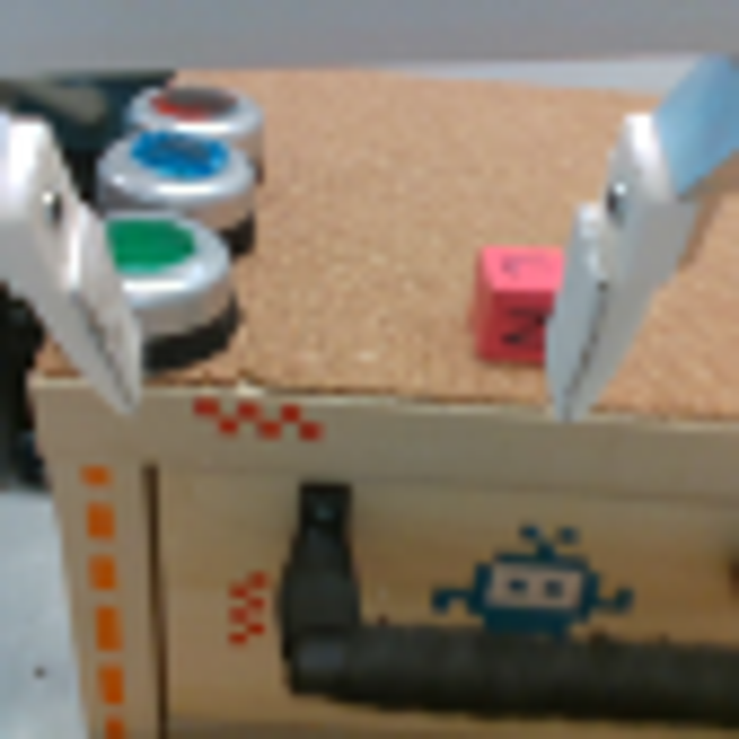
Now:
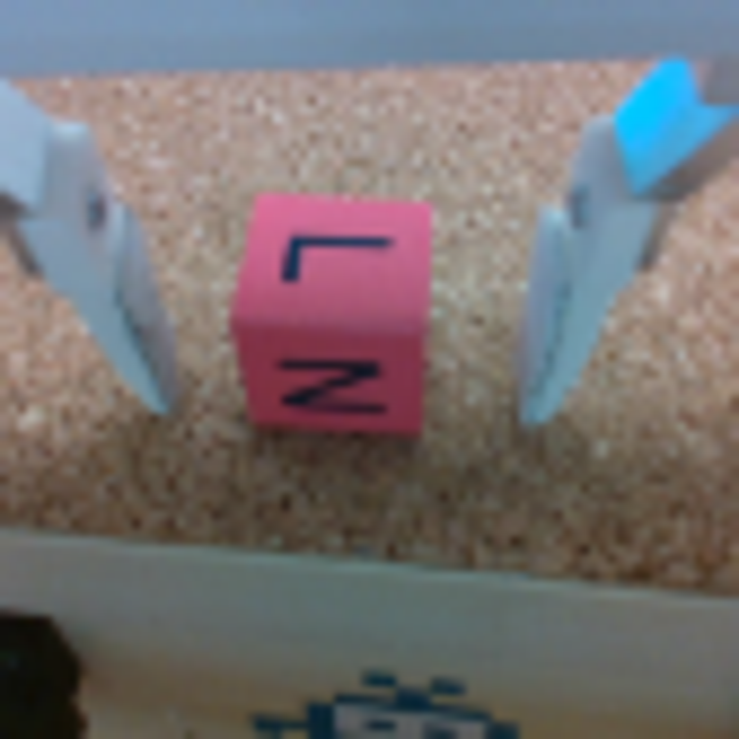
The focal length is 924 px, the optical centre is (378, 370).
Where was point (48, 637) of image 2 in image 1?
[347, 499]
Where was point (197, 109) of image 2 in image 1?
[385, 236]
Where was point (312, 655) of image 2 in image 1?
[496, 506]
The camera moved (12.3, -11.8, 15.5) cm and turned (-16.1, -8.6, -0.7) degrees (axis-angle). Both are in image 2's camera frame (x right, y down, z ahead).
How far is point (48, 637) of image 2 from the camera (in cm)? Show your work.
In image 1: (347, 499)
Lens distortion: small
Without the rotation = (347, 499) rotated by (16.1, 8.6, 0.7) degrees = (487, 238)
Parallax in x = 487 − 48 = 439 px
Pixels from centre = 487 − 378 = 109 px
Depth = (focal length × move right − pixels from centre × move ahead) ÷ parallax = (924 × 12.3 − 109 × 15.5) ÷ 439 = (11365.2 − 1689.5) ÷ 439 = 9675.7 ÷ 439 = 22.0 cm
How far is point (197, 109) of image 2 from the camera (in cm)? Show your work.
In image 1: (385, 236)
Lens distortion: small
Without the rotation = (385, 236) rotated by (16.1, 8.6, 0.7) degrees = (536, -52)
Parallax in x = 536 − 197 = 339 px
Pixels from centre = 536 − 378 = 158 px
Depth = (focal length × move right − pixels from centre × move ahead) ÷ parallax = (924 × 12.3 − 158 × 15.5) ÷ 339 = (11365.2 − 2449) ÷ 339 = 8916.2 ÷ 339 = 26.3 cm
